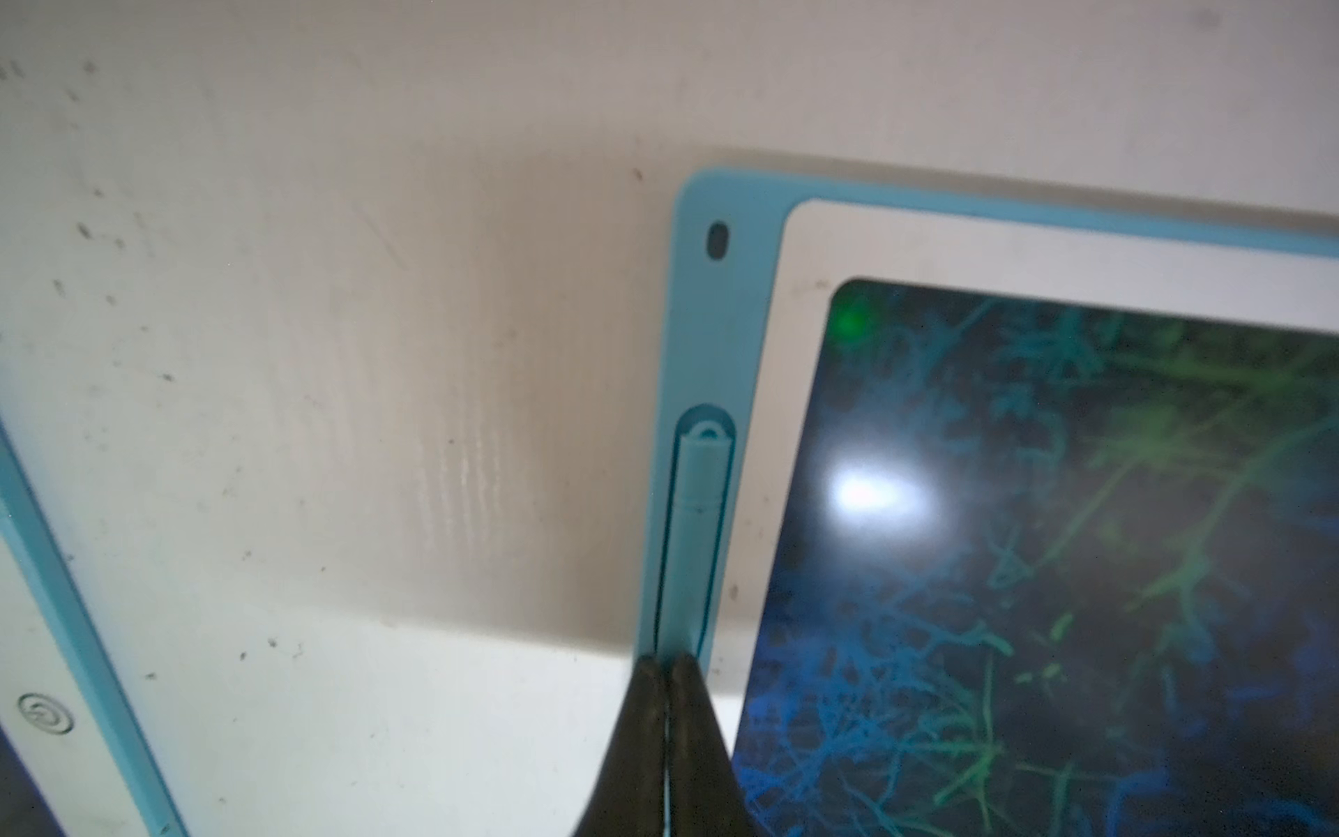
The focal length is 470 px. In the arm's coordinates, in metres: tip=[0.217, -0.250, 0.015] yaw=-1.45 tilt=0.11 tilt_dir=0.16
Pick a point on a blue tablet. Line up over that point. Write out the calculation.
Blue tablet: pixel (992, 579)
Where the gripper would land: (668, 657)
Gap right in the picture: about 0.057 m
Gap up in the picture: about 0.025 m
Picture right, in the arm's axes = (cos(yaw), sin(yaw)) = (cos(-1.45), sin(-1.45)) = (0.121, -0.993)
Picture up, in the arm's axes = (-sin(yaw), cos(yaw)) = (0.993, 0.121)
Move = gap right * picture right + gap up * picture up = 0.057 * (0.121, -0.993) + 0.025 * (0.993, 0.121) = (0.032, -0.054) m
New position = tip + move = (0.217, -0.250) + (0.032, -0.054) = (0.249, -0.304) m
Distance to move = sqrt(0.032^2 + (-0.054)^2) = 0.063 m
Lined up before moving (within 0.02 m)? 0.063 >= 0.02, so no
